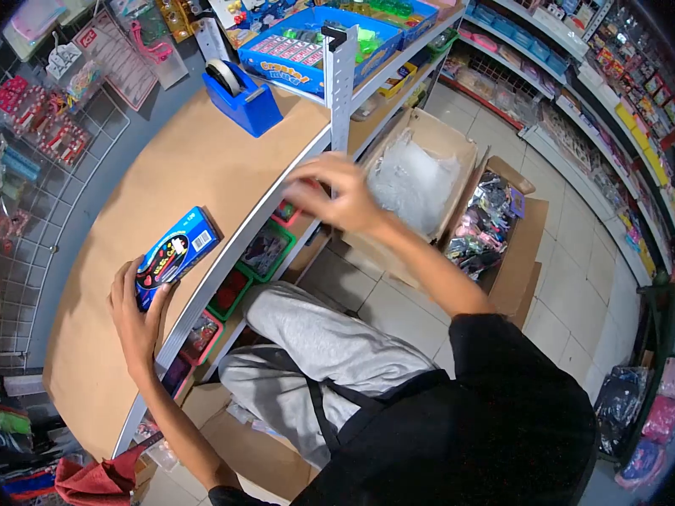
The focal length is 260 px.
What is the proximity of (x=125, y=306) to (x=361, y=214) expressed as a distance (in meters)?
0.34

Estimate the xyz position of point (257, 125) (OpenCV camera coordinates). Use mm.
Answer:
(-122, -199, 356)

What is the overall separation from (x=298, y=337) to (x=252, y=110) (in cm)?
40.4

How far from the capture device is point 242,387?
1.773ft

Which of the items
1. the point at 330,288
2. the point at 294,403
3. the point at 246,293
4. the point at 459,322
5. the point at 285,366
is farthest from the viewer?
the point at 330,288

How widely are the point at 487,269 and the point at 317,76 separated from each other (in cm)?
66.3

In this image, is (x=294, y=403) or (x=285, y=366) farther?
(x=285, y=366)

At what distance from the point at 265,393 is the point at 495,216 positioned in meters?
0.80

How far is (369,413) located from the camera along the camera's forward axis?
15.72 inches

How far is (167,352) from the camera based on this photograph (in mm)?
316

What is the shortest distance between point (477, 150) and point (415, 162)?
18.9cm

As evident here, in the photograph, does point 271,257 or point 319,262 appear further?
point 319,262

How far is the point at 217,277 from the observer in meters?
0.35

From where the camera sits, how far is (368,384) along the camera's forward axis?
0.44m

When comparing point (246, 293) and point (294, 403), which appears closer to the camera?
point (294, 403)

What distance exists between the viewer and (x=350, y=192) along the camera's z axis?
0.30m

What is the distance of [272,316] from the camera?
503 millimetres

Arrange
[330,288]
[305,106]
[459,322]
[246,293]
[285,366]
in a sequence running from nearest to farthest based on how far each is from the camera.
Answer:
[459,322], [305,106], [246,293], [285,366], [330,288]

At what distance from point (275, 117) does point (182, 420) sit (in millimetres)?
491

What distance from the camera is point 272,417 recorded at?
1.563ft

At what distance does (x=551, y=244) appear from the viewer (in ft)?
3.74

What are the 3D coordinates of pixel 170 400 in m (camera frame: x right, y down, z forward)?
(-0.243, 0.216, 0.276)

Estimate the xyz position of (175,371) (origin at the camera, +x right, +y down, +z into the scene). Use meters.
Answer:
(-0.391, 0.286, 0.492)
